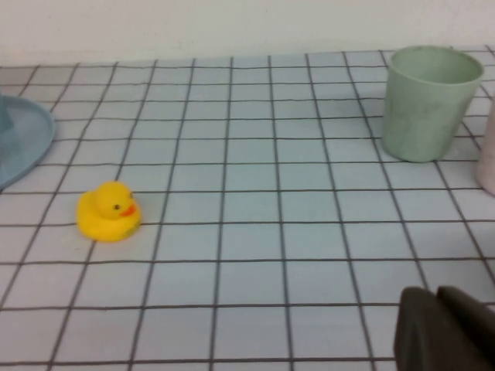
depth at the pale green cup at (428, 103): 0.36 meters
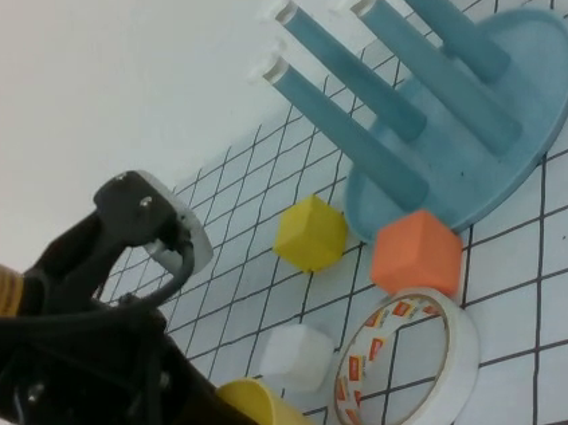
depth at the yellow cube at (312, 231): 0.47 meters
